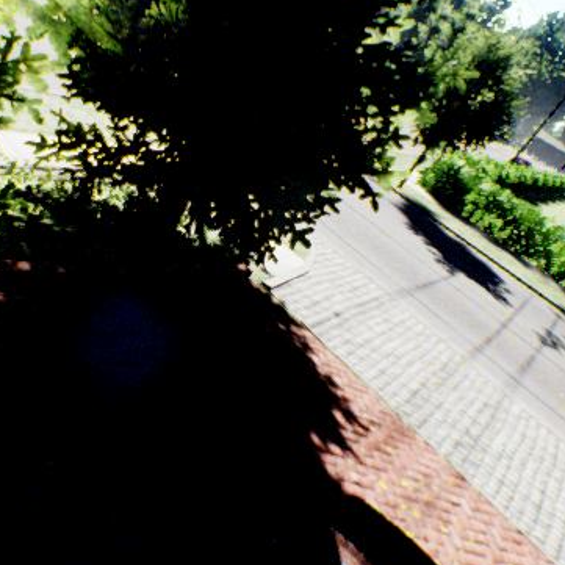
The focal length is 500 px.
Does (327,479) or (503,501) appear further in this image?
(503,501)

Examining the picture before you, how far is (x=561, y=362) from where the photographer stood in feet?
44.1

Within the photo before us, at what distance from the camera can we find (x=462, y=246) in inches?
720

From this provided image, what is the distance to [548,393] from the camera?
37.1ft

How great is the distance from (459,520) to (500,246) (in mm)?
16553

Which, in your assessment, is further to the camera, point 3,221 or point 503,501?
point 503,501

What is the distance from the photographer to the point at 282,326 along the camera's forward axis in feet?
25.2

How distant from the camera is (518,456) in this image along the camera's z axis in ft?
27.7

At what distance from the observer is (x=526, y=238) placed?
2077cm

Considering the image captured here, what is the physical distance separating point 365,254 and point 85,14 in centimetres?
848

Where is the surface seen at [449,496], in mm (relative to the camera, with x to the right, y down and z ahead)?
(1986, 2604, 6589)

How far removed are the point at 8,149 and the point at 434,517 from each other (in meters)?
7.85

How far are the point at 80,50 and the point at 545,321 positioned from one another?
48.3 feet

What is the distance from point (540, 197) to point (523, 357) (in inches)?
1651

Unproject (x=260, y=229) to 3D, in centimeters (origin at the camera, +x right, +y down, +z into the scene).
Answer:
(-31, -67, 622)

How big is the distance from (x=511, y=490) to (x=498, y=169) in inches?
990

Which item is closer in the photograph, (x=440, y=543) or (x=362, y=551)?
(x=362, y=551)

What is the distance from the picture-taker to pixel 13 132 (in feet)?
26.2

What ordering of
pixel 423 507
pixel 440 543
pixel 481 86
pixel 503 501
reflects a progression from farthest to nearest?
1. pixel 481 86
2. pixel 503 501
3. pixel 423 507
4. pixel 440 543

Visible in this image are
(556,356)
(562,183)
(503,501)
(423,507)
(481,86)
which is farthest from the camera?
(562,183)

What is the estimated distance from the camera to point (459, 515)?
20.8ft

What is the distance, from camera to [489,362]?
36.0 feet

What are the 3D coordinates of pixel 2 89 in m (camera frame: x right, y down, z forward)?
(-2.30, -1.58, 3.77)
